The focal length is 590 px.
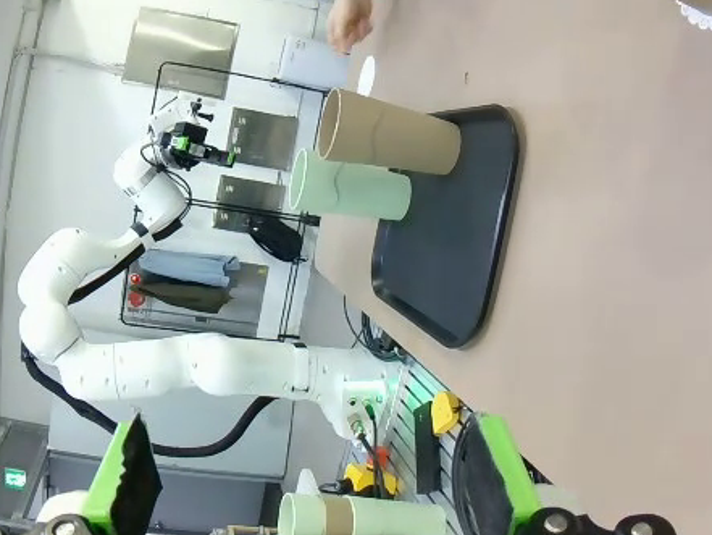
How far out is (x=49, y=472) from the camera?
421.0 centimetres

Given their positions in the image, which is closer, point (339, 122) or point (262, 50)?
point (339, 122)

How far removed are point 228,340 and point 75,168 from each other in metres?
3.591

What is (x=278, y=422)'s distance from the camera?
185.22 inches

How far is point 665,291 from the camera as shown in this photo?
364mm

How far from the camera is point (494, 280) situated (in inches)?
22.81

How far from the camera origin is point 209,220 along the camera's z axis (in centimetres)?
430.9

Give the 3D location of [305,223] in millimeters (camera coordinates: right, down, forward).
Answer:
(-384, -336, 4503)

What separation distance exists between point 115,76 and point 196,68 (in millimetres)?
619

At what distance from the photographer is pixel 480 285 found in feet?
1.943

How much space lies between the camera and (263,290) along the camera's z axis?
14.909ft

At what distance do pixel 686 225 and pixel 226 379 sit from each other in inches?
32.05

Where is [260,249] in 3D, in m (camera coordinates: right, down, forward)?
(-0.730, -0.137, 4.464)

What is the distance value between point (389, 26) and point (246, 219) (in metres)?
3.463

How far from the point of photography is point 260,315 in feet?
14.936

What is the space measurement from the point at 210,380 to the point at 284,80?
11.770 ft

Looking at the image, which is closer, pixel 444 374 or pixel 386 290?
pixel 444 374

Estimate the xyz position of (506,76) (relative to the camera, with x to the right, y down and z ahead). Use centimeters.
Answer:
(16.7, -20.7, 60.6)

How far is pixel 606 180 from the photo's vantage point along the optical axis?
17.22 inches

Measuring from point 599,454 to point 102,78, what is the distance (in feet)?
14.400

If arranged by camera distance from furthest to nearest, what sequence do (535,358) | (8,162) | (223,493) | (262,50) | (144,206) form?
(223,493) > (262,50) > (8,162) > (144,206) > (535,358)

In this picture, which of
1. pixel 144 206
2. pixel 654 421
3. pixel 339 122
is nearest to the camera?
pixel 654 421

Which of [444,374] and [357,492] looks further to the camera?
[357,492]
